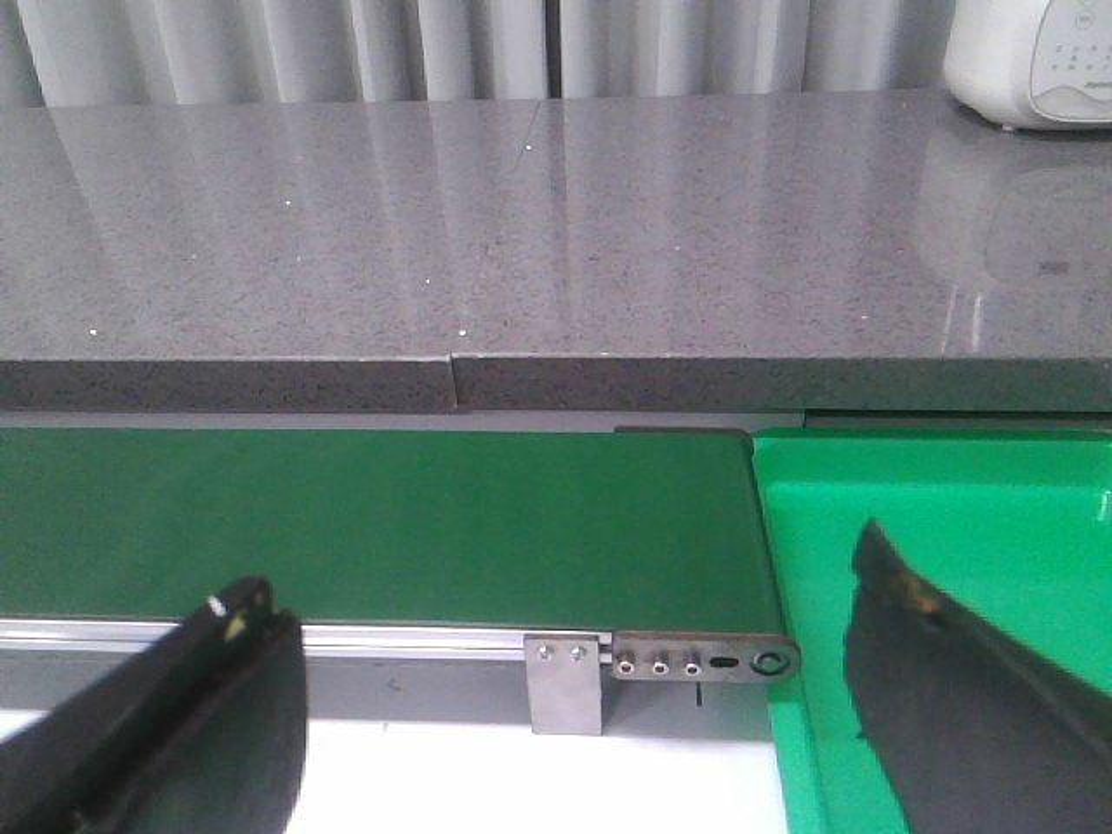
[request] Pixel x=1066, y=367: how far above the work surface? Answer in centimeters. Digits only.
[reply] 0.0
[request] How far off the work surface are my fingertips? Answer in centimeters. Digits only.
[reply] 17.8
